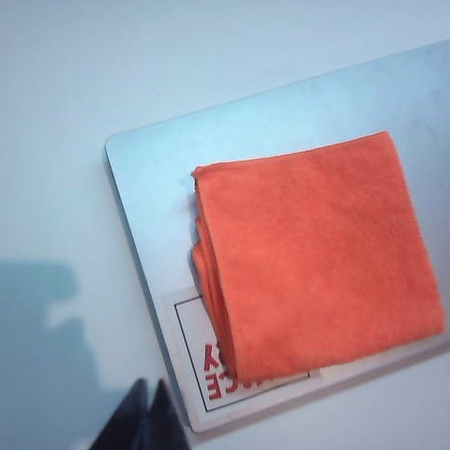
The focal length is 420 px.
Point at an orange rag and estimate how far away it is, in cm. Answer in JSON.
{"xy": [317, 277], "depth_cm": 29.4}
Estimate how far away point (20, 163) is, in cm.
34.5
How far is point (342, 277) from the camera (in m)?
0.296
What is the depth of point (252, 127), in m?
0.335
